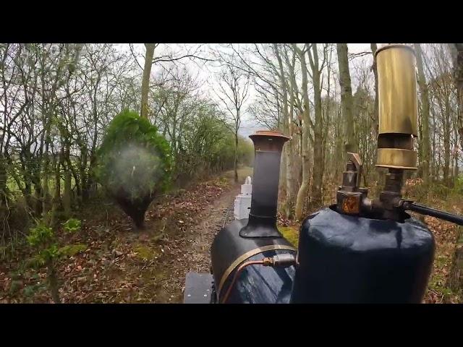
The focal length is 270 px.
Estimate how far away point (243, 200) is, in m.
2.074
